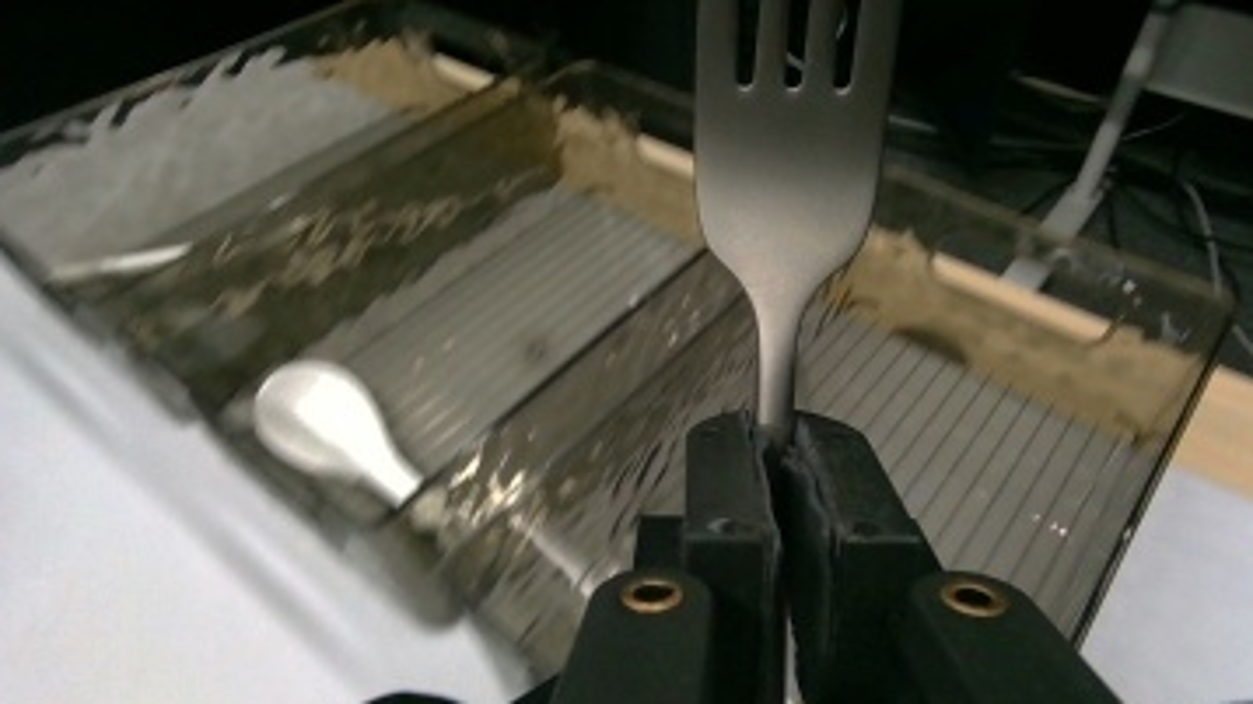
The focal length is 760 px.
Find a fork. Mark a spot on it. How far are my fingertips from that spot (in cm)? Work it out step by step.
Where the fingertips would meet: pixel (751, 475), depth ≈ 11.2 cm
Fork: pixel (789, 141), depth ≈ 10.1 cm
Ahead = object depth − fingertip depth = 10.1 − 11.2 = -1.1 cm
Right of the fingertips ≈ 0.4 cm
Down from the fingertips ≈ -4.5 cm
Straight-line distance = √(ahead² + right² + down²) = √((-1.1)² + 0.4² + (-4.5)²) = 4.6 cm
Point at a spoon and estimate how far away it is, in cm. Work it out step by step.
Pixel: (320, 422)
Edge pixels: (306, 470), (373, 403)
Apparent size = √((373 − 306)² + (470 − 403)²) = 95 px
True size ≈ 4.0 cm
Distance from the camera = focal length × true size / apparent size = 760 × 4.0 / 95 = 32.0 cm
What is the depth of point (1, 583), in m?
0.307
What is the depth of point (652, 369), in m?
0.270
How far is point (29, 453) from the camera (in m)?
0.347
